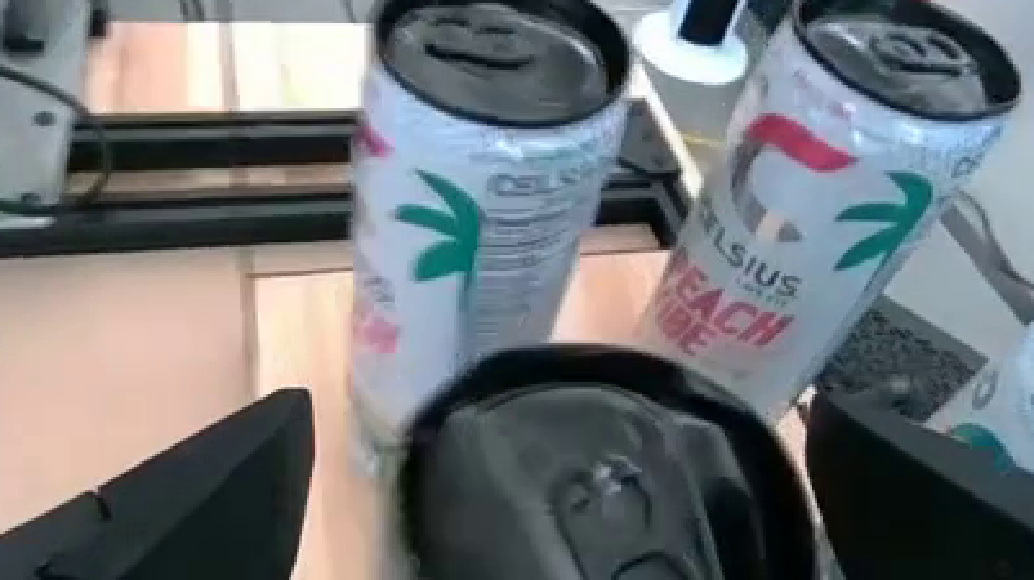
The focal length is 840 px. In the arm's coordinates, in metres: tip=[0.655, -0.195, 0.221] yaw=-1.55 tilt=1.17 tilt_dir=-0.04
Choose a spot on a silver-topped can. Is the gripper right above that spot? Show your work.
Silver-topped can: pixel (607, 540)
Going straight down, the gripper lands at: (570, 427)
Offset right in the image ≈ 0.003 m
Offset up in the image ≈ -0.017 m
Image right, in the arm's axes = (cos(yaw), sin(yaw)) = (cos(-1.55), sin(-1.55)) = (0.021, -1.000)
Image up, in the arm's axes = (-sin(yaw), cos(yaw)) = (1.000, 0.021)
Move = offset right * image right + offset up * image up = 0.003 * (0.021, -1.000) + (-0.017) * (1.000, 0.021) = (-0.017, -0.003) m
Target = tip + move = (0.655, -0.195) + (-0.017, -0.003) = (0.638, -0.198) m
Distance to move = sqrt((-0.017)^2 + (-0.003)^2) = 0.017 m
Lined up (within 0.02 m)? 0.017 < 0.02, so yes
